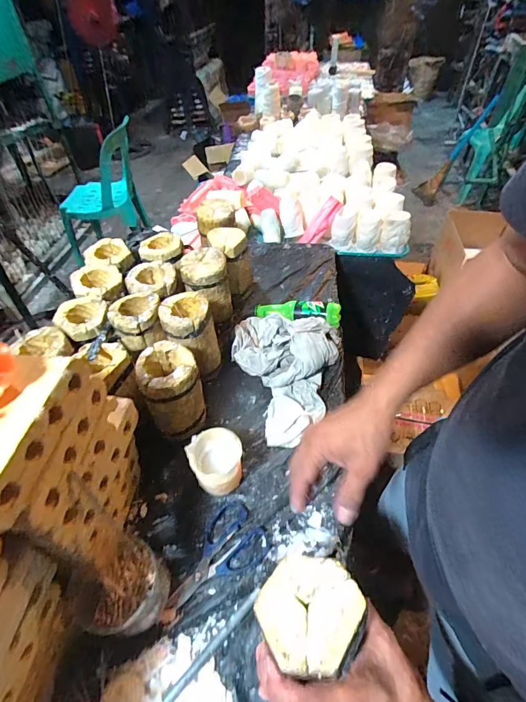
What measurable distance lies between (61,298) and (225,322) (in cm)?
149.7

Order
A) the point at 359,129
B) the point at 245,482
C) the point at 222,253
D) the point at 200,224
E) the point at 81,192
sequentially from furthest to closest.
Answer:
1. the point at 81,192
2. the point at 359,129
3. the point at 200,224
4. the point at 222,253
5. the point at 245,482

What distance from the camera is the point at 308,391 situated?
66.4 cm

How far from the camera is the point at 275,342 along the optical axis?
2.152 feet

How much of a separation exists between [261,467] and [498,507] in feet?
1.298

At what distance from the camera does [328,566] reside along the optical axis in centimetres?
33.3

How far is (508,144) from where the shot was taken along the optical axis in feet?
7.017

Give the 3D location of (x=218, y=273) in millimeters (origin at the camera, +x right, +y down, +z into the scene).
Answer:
(-85, -148, 686)

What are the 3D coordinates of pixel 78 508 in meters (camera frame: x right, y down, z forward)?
(-0.188, 0.161, 0.367)

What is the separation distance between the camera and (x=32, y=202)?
2051mm

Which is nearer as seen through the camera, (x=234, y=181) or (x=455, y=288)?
(x=455, y=288)

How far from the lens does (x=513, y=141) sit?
84.37 inches

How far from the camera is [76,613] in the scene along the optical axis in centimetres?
44.0

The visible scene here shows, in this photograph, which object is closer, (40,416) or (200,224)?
(40,416)

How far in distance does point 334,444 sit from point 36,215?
2.331m

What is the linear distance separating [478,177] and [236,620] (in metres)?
2.633

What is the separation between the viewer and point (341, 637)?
0.957ft

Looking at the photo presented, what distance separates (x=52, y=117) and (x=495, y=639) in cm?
260.7

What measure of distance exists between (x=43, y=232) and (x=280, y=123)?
4.796ft

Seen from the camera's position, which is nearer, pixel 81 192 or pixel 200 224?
pixel 200 224

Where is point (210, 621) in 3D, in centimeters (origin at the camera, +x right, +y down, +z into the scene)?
(-6.8, 34.8, 46.1)

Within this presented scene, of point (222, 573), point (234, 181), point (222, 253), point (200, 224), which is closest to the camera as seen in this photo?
point (222, 573)

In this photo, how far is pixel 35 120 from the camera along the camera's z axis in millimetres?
1835
